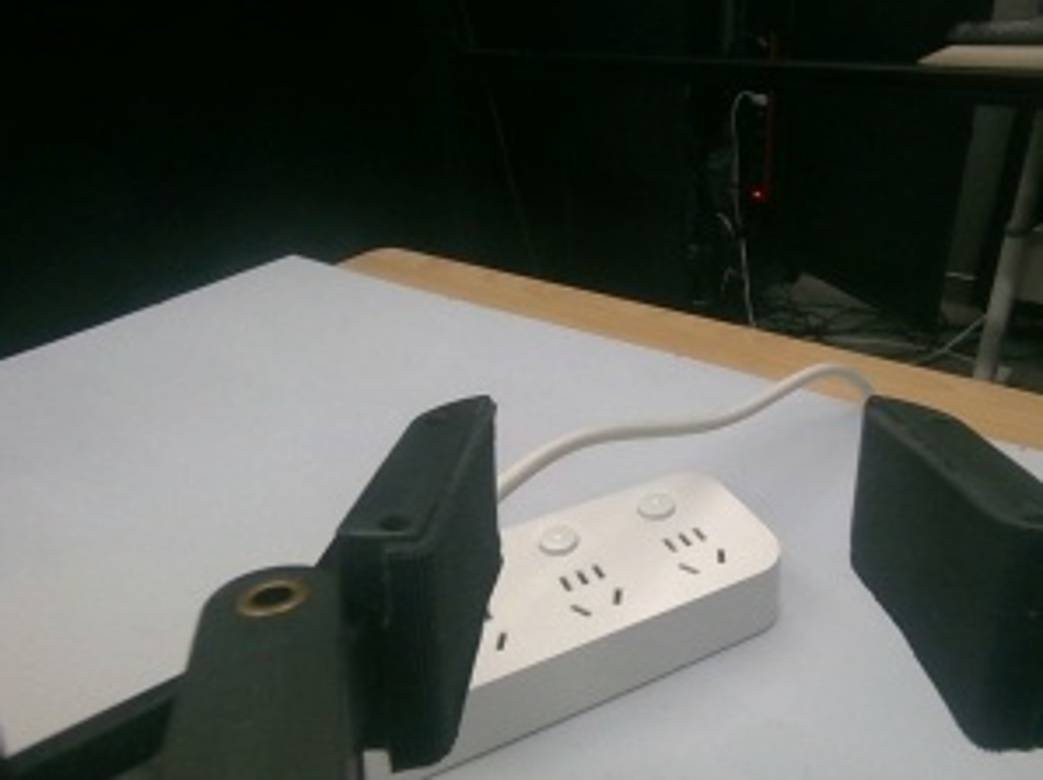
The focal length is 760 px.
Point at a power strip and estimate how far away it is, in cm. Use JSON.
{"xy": [638, 585], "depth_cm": 26.8}
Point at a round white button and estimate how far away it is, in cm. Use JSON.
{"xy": [561, 536], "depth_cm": 29.0}
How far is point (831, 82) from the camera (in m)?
1.115
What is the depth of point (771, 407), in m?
0.432
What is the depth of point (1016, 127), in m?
1.758
